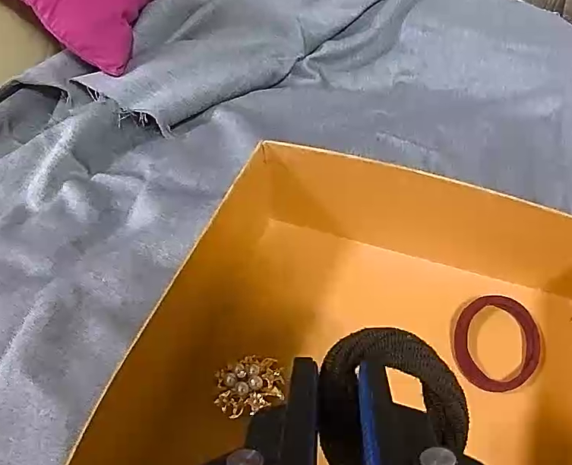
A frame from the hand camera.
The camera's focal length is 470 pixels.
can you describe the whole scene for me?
an open orange box sits on a rumpled grey cloth, with part of a bright pink cushion or fabric in the top left corner. inside the box are a thick black ring, a thinner dark red ring and a gold ornament with pearls. dark gripper fingers come in from the bottom, around the black ring.
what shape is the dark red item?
a round ring
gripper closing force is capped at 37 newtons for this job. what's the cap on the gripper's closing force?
the closing force is capped at 37 newtons.
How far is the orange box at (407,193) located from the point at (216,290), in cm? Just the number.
10.9
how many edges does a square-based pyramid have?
eight edges
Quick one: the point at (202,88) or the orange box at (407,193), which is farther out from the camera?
point at (202,88)
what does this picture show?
a gripper is reaching into an orange box that holds a black fabric ring, a dark red ring and a gold brooch-like piece with pearly beads.
